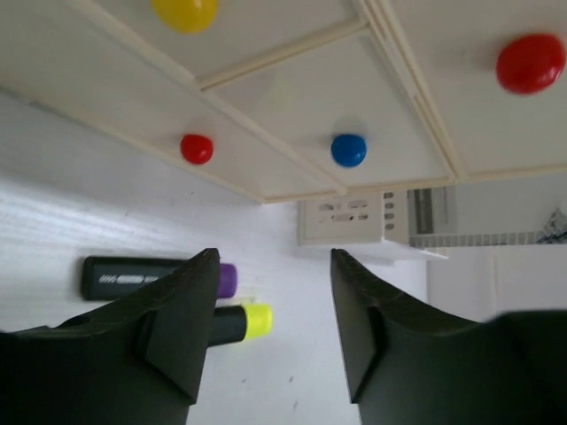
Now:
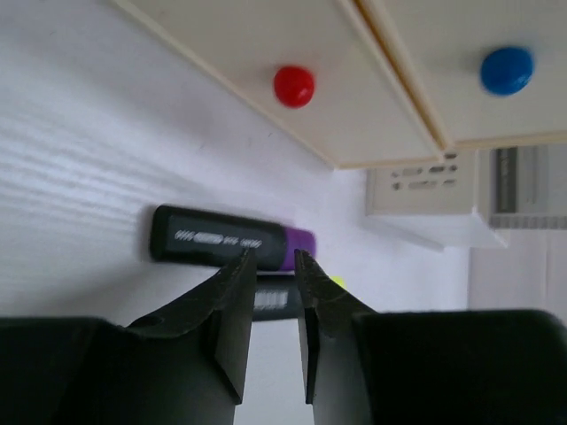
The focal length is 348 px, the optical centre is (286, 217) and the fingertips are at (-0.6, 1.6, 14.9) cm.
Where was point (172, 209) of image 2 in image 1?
[97, 258]
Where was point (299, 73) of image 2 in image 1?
[198, 139]
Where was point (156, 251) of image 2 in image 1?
[85, 292]
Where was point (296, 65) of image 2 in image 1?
[196, 133]
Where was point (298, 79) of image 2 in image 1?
[198, 144]
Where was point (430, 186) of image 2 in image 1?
[348, 219]
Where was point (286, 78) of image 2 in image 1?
[188, 143]
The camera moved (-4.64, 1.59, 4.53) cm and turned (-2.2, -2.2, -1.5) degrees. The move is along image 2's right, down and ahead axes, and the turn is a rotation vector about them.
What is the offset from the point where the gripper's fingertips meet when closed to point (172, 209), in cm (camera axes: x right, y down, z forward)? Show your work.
Match in image 1: (97, 258)
Lens distortion: small
With the camera's turn undone = (97, 258) rotated by (2.2, 2.2, 1.5) degrees = (114, 239)
Shift in x = 114 - 172 = -58 px
Pixels from centre = 114 - 286 = -172 px
Depth = (focal length * move right - pixels from centre * move ahead) / shift = (348 * (-4.64) - (-172) * 4.53) / (-58) = (-1614.72 - (-779.16)) / (-58) = -835.56 / (-58) = 14.4 cm
Right of the camera = (x - centre x) * depth / focal length = (172 - 286) * 14.4 / 348 = -4.7 cm
Down from the camera = (y - centre y) * depth / focal length = (209 - 217) * 14.4 / 348 = -0.3 cm
Offset = (right, down, depth) - fingertips = (-4.7, -0.3, 14.4) - (-0.6, 1.6, 14.9) = (-4.1, -1.9, -0.5) cm
Is that point where the fingertips would close? maybe
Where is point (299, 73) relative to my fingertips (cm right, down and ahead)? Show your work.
Match in image 1: (198, 139)
Lens distortion: small
With the camera's turn undone = (198, 139) rotated by (2.2, 2.2, 1.5) degrees = (214, 123)
Shift in x = 214 - 299 = -85 px
Pixels from centre = 214 - 286 = -72 px
Depth = (focal length * move right - pixels from centre * move ahead) / shift = (348 * (-4.64) - (-72) * 4.53) / (-85) = (-1614.72 - (-326.16)) / (-85) = -1288.56 / (-85) = 15.2 cm
Right of the camera = (x - centre x) * depth / focal length = (299 - 286) * 15.2 / 348 = 0.6 cm
Down from the camera = (y - centre y) * depth / focal length = (73 - 217) * 15.2 / 348 = -6.3 cm
Offset = (right, down, depth) - fingertips = (0.6, -6.3, 15.2) - (-0.6, 1.6, 14.9) = (1.2, -7.9, 0.3) cm
Is that point where the fingertips would close? no
